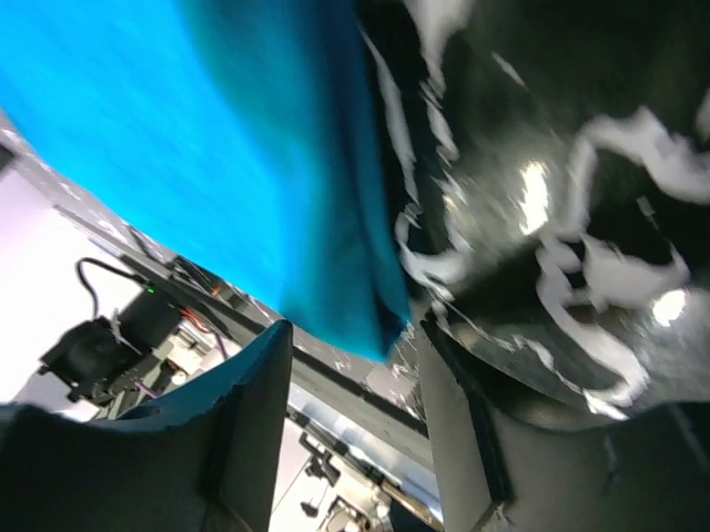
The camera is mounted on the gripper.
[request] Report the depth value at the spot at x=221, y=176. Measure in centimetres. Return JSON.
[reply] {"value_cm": 11.2}
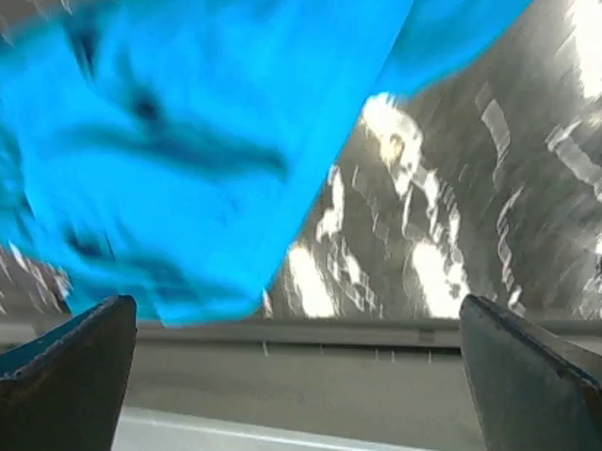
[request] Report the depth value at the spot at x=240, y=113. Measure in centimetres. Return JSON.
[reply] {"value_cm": 30.8}
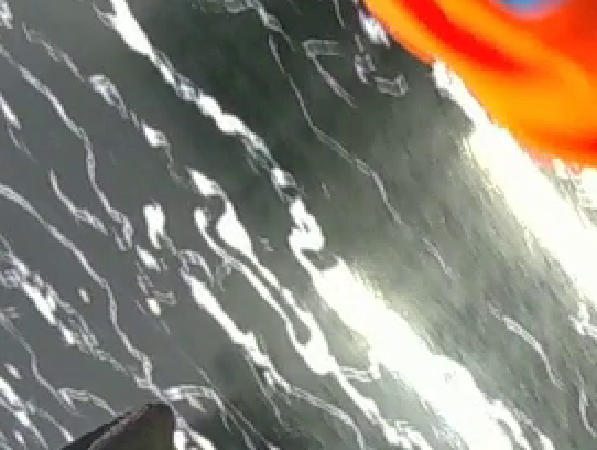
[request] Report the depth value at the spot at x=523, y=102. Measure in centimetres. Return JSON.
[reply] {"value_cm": 25.2}
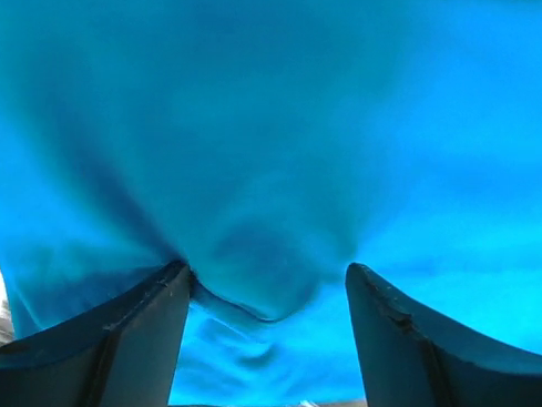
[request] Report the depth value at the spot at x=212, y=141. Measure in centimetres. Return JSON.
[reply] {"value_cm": 11.8}
